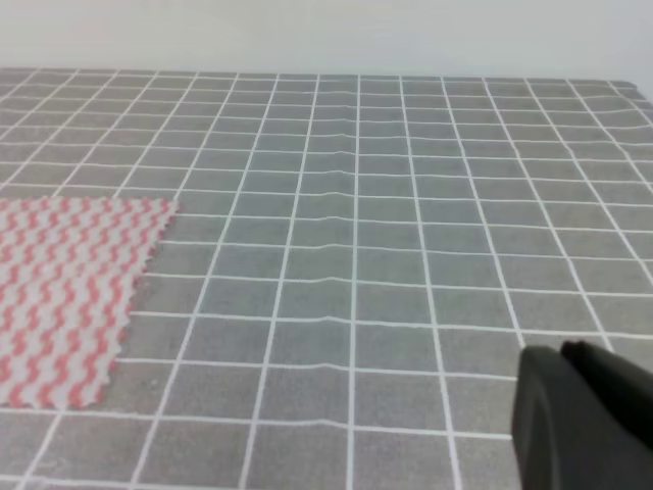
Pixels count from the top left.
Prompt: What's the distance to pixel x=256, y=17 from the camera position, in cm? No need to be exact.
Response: It's roughly 70 centimetres from the lens.

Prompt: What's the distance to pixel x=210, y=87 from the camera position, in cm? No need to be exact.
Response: It's roughly 69 centimetres from the lens.

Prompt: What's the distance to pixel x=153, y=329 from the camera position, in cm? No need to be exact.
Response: It's roughly 36 centimetres from the lens.

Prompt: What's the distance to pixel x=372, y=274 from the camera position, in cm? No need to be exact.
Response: It's roughly 40 centimetres from the lens.

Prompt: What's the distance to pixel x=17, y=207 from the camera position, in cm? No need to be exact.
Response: It's roughly 47 centimetres from the lens.

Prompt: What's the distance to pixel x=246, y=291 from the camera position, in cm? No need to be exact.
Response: It's roughly 39 centimetres from the lens.

